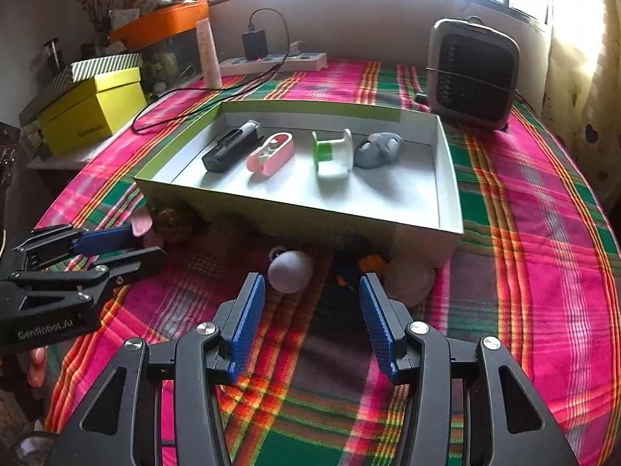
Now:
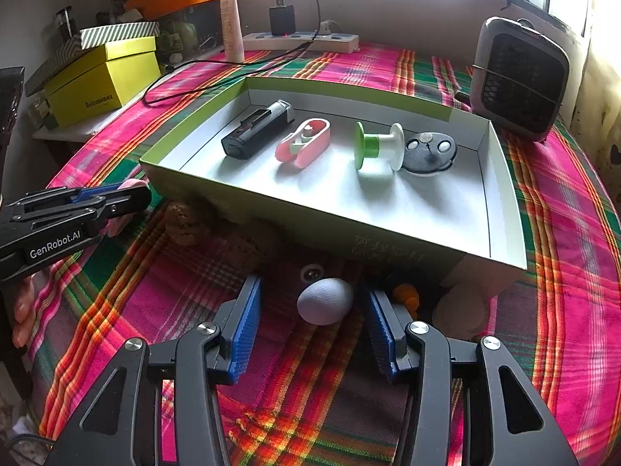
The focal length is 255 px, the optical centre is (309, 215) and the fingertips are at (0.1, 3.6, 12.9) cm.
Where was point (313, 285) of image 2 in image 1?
[277, 258]
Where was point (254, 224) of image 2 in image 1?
[231, 220]
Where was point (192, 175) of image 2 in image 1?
[180, 186]
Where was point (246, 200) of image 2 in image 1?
[225, 202]
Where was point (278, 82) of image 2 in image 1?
[249, 105]
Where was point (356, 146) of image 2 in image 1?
[313, 152]
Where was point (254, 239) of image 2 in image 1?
[231, 233]
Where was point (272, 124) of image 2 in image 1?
[244, 141]
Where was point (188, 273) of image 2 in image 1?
[176, 266]
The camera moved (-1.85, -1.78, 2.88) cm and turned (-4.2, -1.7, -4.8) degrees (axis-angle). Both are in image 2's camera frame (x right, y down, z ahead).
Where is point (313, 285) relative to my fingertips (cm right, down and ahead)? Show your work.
Match in image 1: (277, 258)
Lens distortion: small
With the camera's turn undone = (277, 258) rotated by (4.2, 1.7, 4.8) degrees = (282, 236)
Disparity in y = 236 − 285 = -49 px
Pixels from centre = 236 − 215 = 21 px
Depth = (focal length × move down − pixels from centre × move ahead) ÷ disparity = (255 × (-1.78) − 21 × 2.88) ÷ (-49) = (-453.9 − 60.48) ÷ (-49) = -514.38 ÷ (-49) = 10.5 cm
Right of the camera = (x − centre x) × depth ÷ focal length = (313 − 309) × 10.5 ÷ 255 = 0.2 cm
Down from the camera = (y − centre y) × depth ÷ focal length = (285 − 215) × 10.5 ÷ 255 = 2.9 cm
Offset = (right, down, depth) − fingertips = (0.2, 2.9, 10.5) − (0.1, 3.6, 12.9) = (0.1, -0.7, -2.4) cm
Between the fingers? maybe
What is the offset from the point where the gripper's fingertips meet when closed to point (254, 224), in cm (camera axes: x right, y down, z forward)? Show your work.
Match in image 1: (231, 220)
Lens distortion: small
With the camera's turn undone = (231, 220) rotated by (4.2, 1.7, 4.8) degrees = (240, 195)
Disparity in y = 195 − 224 = -29 px
Pixels from centre = 195 − 215 = -20 px
Depth = (focal length × move down − pixels from centre × move ahead) ÷ disparity = (255 × (-1.78) − (-20) × 2.88) ÷ (-29) = (-453.9 − (-57.6)) ÷ (-29) = -396.3 ÷ (-29) = 13.7 cm
Right of the camera = (x − centre x) × depth ÷ focal length = (254 − 309) × 13.7 ÷ 255 = -3.0 cm
Down from the camera = (y − centre y) × depth ÷ focal length = (224 − 215) × 13.7 ÷ 255 = 0.5 cm
Offset = (right, down, depth) − fingertips = (-3.0, 0.5, 13.7) − (0.1, 3.6, 12.9) = (-3.1, -3.1, 0.8) cm
Between the fingers? no
